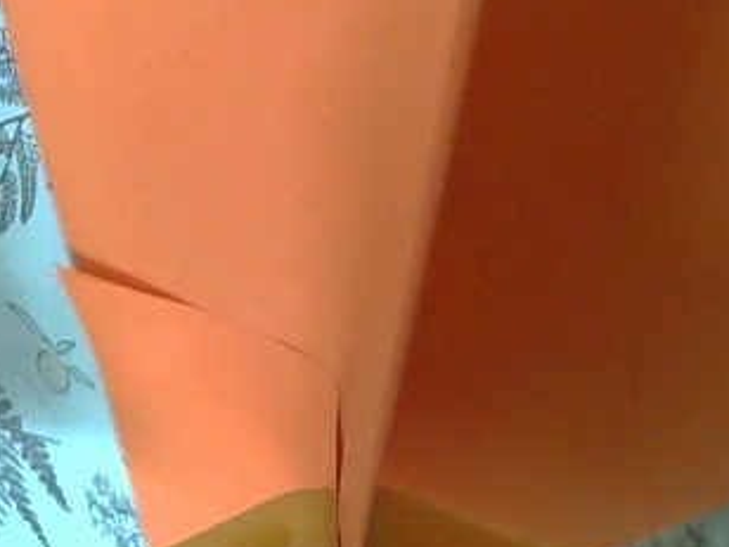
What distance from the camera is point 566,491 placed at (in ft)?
0.293

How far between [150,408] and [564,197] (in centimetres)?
7.8

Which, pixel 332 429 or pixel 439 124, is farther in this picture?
pixel 332 429

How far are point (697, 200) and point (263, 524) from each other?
0.046 meters

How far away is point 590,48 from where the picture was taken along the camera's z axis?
0.069 meters

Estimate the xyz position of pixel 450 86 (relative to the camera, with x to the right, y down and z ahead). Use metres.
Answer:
(0.007, -0.016, 0.077)

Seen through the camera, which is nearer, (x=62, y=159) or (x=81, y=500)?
(x=62, y=159)

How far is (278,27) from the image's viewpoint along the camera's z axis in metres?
0.088

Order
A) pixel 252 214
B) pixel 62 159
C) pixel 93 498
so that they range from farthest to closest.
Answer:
pixel 93 498, pixel 62 159, pixel 252 214

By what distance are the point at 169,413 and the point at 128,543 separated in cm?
4.4

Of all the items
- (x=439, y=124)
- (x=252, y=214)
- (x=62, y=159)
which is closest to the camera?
(x=439, y=124)

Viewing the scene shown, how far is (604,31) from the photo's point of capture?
0.068m

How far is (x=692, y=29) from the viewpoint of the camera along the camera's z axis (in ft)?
0.213

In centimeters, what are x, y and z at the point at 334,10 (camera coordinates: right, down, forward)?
(-0.3, -2.4, 8.2)

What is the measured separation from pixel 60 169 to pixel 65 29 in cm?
2.1

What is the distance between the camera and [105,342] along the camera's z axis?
134mm

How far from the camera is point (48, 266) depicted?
140 mm

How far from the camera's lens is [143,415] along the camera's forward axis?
135 millimetres

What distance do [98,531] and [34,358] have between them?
0.034 meters

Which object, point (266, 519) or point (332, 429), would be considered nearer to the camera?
point (266, 519)

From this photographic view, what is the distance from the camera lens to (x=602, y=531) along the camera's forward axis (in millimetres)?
90

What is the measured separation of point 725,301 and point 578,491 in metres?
0.025

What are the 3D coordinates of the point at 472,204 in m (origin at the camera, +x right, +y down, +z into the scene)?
(0.009, -0.006, 0.081)
